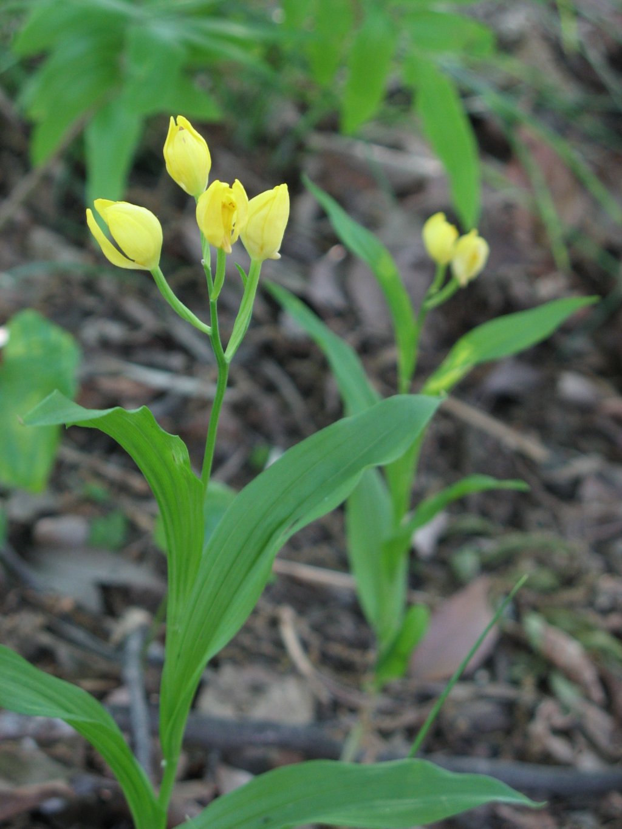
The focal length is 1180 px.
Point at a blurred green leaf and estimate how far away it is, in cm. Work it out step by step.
Pixel: (382, 277)
Edge pixels: (304, 176), (409, 383)
Size in the image = √((409 − 304)² + (383 − 176)²) = 232 px
Physical size ≈ 8.8 cm
Distance = focal length × physical size ÷ size in the image = 1180 × 8.8 ÷ 232 = 44.8 cm
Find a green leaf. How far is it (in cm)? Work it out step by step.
Pixel: (270, 529)
Edge pixels: (163, 744), (404, 395)
Size in the image = √((404 − 163)² + (744 − 395)²) = 424 px
Physical size ≈ 12.3 cm
Distance = focal length × physical size ÷ size in the image = 1180 × 12.3 ÷ 424 = 34.2 cm
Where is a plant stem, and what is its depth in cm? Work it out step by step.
Pixel: (217, 395)
Edge pixels: (206, 488), (219, 251)
Size in the image = √((219 − 206)² + (488 − 251)²) = 237 px
Physical size ≈ 6.6 cm
Distance = focal length × physical size ÷ size in the image = 1180 × 6.6 ÷ 237 = 32.9 cm
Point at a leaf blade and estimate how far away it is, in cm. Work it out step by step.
Pixel: (502, 340)
Edge pixels: (422, 390), (596, 297)
Size in the image = √((596 − 422)² + (390 − 297)²) = 197 px
Physical size ≈ 7.5 cm
Distance = focal length × physical size ÷ size in the image = 1180 × 7.5 ÷ 197 = 44.9 cm
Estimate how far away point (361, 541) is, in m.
0.478
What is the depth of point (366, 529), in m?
0.477
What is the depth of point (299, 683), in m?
0.495
